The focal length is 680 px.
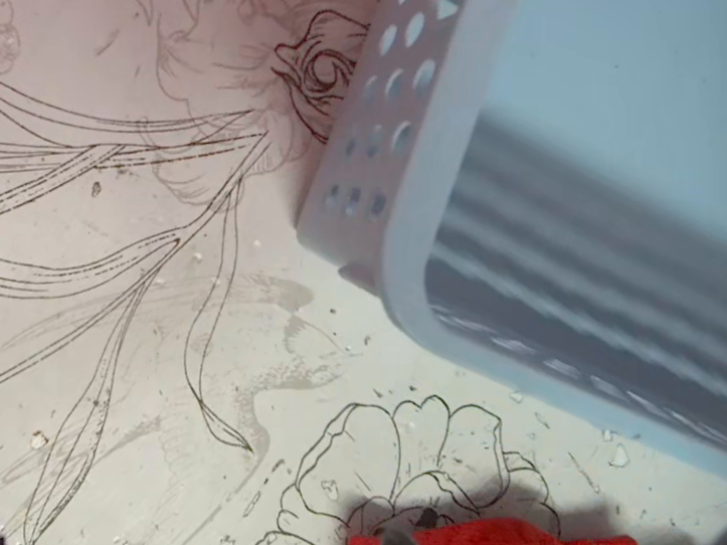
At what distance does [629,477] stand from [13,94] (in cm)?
24.5

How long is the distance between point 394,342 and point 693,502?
0.136 m

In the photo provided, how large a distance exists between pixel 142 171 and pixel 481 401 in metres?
0.136

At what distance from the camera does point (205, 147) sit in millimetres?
196

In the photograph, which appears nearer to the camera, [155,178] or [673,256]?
[155,178]

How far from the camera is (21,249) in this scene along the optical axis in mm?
177

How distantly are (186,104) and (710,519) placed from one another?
0.795 feet

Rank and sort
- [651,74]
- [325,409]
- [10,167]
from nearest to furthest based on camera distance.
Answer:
[10,167] < [325,409] < [651,74]

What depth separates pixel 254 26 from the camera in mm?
196

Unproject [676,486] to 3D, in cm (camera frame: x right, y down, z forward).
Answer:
(10.6, 6.9, 29.3)

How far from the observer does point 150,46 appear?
0.184 meters

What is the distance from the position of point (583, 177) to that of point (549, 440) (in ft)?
0.283

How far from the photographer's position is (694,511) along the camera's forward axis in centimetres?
29.9

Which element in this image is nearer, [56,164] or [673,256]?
[56,164]

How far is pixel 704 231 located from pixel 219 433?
17.9 centimetres

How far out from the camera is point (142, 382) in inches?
7.83

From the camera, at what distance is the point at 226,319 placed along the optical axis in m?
0.208

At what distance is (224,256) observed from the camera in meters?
0.204

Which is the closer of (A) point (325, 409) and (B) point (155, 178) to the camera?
(B) point (155, 178)

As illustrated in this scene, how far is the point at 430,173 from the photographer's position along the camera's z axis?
0.427 feet

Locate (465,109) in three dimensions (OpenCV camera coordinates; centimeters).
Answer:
(1.7, -2.9, 13.0)

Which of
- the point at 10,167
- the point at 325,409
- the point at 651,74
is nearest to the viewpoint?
the point at 10,167

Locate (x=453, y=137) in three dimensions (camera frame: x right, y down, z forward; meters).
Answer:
(0.015, -0.024, 0.130)
